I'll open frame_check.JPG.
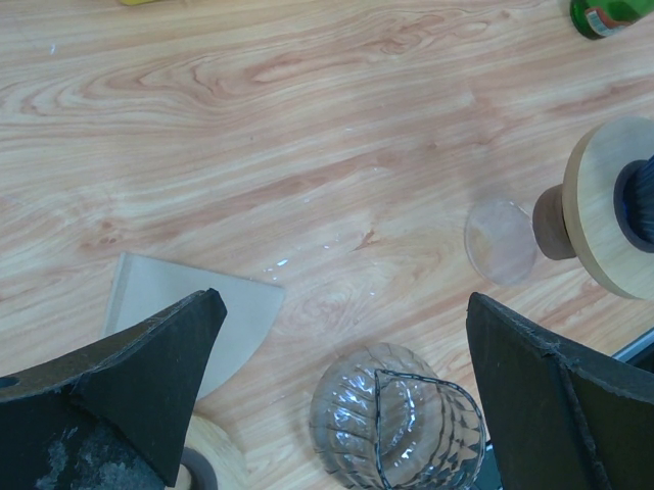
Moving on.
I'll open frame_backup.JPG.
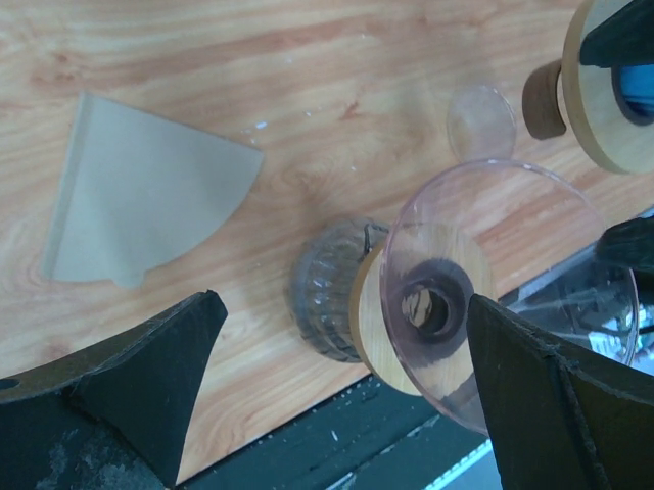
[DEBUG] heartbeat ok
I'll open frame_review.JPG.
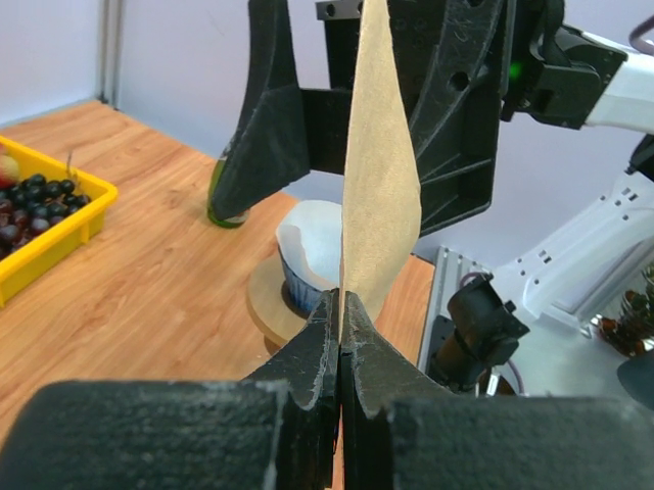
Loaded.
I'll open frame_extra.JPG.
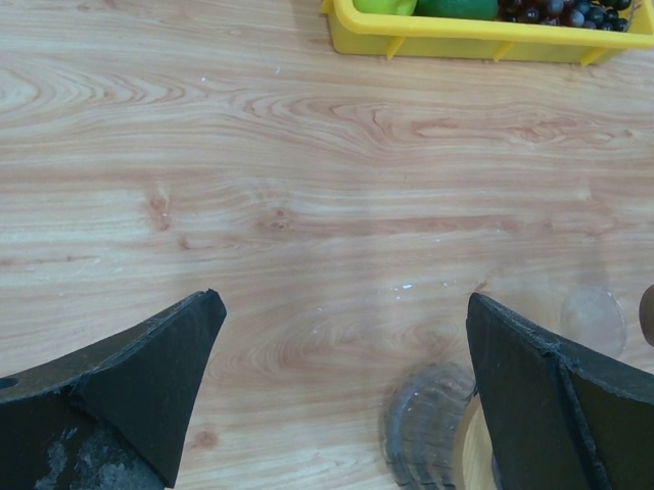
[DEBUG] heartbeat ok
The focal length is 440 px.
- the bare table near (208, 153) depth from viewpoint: 0.36 m.
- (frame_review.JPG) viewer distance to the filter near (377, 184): 0.13 m.
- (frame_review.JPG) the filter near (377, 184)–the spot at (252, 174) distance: 0.12 m.
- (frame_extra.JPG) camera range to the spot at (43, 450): 0.06 m.
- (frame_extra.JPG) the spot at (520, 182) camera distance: 0.44 m.
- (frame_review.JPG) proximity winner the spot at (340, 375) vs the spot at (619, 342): The spot at (340, 375).
